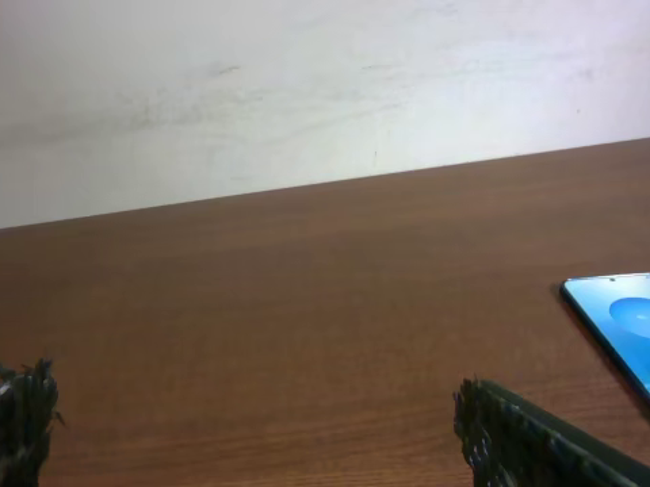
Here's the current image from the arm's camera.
[request] Distance of the phone from the lens (mm)?
[reply] Seen from the camera, the phone lies at a depth of 321mm.
[request] Could you tell me how far to the left or right the phone is from the fingers (mm)?
[reply] Centering the tool tip on the phone calls for a sideways translation of 274mm right.
